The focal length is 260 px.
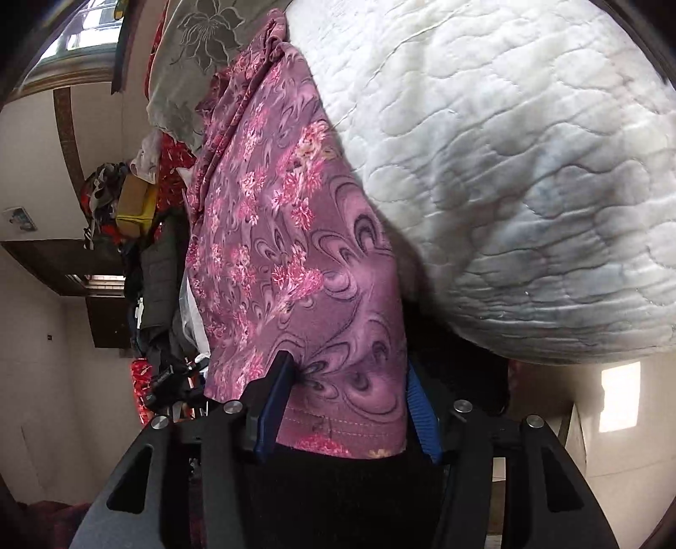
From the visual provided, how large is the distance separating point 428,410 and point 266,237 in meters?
0.159

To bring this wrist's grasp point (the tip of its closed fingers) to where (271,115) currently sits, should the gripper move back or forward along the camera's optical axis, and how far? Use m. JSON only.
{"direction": "forward", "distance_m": 0.048}

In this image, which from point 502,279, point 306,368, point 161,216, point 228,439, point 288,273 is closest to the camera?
point 228,439

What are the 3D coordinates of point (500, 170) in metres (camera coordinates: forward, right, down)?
(0.066, 0.051, -0.038)

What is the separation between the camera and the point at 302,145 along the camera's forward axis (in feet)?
0.457

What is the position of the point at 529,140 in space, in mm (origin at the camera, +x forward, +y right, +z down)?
(53, 56, -44)

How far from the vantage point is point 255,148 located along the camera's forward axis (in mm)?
202

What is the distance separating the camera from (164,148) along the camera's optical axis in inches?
25.22

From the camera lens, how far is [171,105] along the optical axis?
38.3cm

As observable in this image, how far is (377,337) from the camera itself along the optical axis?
0.100 m

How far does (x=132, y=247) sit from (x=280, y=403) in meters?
1.258

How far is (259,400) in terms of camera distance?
8.1cm

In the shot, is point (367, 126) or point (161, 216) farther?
point (161, 216)

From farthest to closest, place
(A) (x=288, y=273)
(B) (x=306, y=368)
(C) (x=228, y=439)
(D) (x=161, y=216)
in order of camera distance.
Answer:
(D) (x=161, y=216) > (A) (x=288, y=273) > (B) (x=306, y=368) > (C) (x=228, y=439)

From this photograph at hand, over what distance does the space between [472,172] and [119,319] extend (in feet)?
13.527

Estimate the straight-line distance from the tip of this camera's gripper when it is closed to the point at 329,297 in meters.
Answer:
0.034

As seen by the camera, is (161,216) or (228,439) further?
(161,216)

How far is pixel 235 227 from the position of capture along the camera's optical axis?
0.244m

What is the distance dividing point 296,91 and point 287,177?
0.223 feet

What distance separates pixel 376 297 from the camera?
10.4cm

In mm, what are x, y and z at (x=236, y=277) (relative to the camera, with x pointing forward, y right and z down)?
(250, -107, -9)

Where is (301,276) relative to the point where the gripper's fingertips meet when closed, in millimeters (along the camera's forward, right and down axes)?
(18, -24, -42)

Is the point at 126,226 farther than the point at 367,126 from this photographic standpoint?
Yes

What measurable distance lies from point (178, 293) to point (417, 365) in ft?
2.652

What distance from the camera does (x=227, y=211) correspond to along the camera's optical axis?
26.7 cm

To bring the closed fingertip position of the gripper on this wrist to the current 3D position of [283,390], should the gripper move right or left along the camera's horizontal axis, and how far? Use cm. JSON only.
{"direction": "left", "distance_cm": 2.4}

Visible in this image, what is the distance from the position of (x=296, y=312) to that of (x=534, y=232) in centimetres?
11.3
